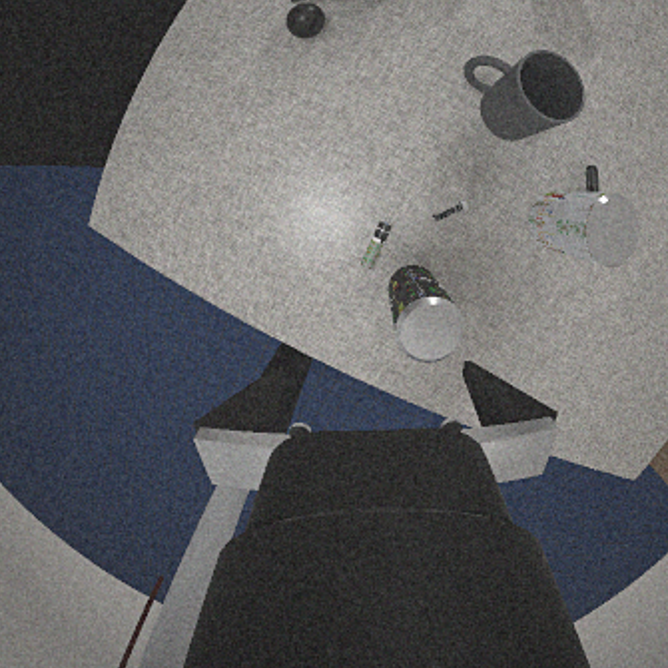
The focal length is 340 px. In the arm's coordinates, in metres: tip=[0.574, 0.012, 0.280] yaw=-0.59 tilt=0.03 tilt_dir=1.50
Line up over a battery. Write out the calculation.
Battery: at (375, 246)
Going straight down, the gripper lands at: (373, 261)
Gap right in the image ≈ 0.002 m
Gap up in the image ≈ 0.016 m
Image right, in the arm's axes = (cos(yaw), sin(yaw)) = (cos(-0.59), sin(-0.59)) = (0.831, -0.556)
Image up, in the arm's axes = (-sin(yaw), cos(yaw)) = (0.556, 0.831)
Move = gap right × image right + gap up × image up = 0.002 × (0.831, -0.556) + 0.016 × (0.556, 0.831) = (0.011, 0.012) m
New position = tip + move = (0.574, 0.012) + (0.011, 0.012) = (0.585, 0.024) m
Distance to move = √(0.011² + 0.012²) = 0.016 m
Lined up to begin with (within 0.02 m)? 0.016 < 0.02, so yes
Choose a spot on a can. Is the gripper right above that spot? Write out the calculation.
Can: at (423, 316)
Going straight down, the gripper lands at: (373, 261)
Gap right in the image ≈ 0.036 m
Gap up in the image ≈ -0.019 m
Image right, in the arm's axes = (cos(yaw), sin(yaw)) = (cos(-0.59), sin(-0.59)) = (0.831, -0.556)
Image up, in the arm's axes = (-sin(yaw), cos(yaw)) = (0.556, 0.831)
Move = gap right × image right + gap up × image up = 0.036 × (0.831, -0.556) + (-0.019) × (0.556, 0.831) = (0.019, -0.036) m
New position = tip + move = (0.574, 0.012) + (0.019, -0.036) = (0.593, -0.024) m
Distance to move = √(0.019² + (-0.036)²) = 0.041 m
Lined up (within 0.02 m)? 0.041 ≥ 0.02, so no
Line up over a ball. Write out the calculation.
Ball: at (306, 20)
Going straight down, the gripper lands at: (373, 261)
Gap right in the image ≈ -0.064 m
Gap up in the image ≈ 0.259 m
Image right, in the arm's axes = (cos(yaw), sin(yaw)) = (cos(-0.59), sin(-0.59)) = (0.831, -0.556)
Image up, in the arm's axes = (-sin(yaw), cos(yaw)) = (0.556, 0.831)
Move = gap right × image right + gap up × image up = -0.064 × (0.831, -0.556) + 0.259 × (0.556, 0.831) = (0.091, 0.251) m
New position = tip + move = (0.574, 0.012) + (0.091, 0.251) = (0.665, 0.263) m
Distance to move = √(0.091² + 0.251²) = 0.267 m
Lined up to begin with (within 0.02 m)? 0.267 ≥ 0.02, so no
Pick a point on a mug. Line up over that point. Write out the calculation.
Mug: at (541, 88)
Going straight down, the gripper lands at: (373, 261)
Gap right in the image ≈ 0.178 m
Gap up in the image ≈ 0.189 m
Image right, in the arm's axes = (cos(yaw), sin(yaw)) = (cos(-0.59), sin(-0.59)) = (0.831, -0.556)
Image up, in the arm's axes = (-sin(yaw), cos(yaw)) = (0.556, 0.831)
Move = gap right × image right + gap up × image up = 0.178 × (0.831, -0.556) + 0.189 × (0.556, 0.831) = (0.253, 0.058) m
New position = tip + move = (0.574, 0.012) + (0.253, 0.058) = (0.827, 0.070) m
Distance to move = √(0.253² + 0.058²) = 0.260 m
Lined up to begin with (within 0.02 m)? 0.260 ≥ 0.02, so no
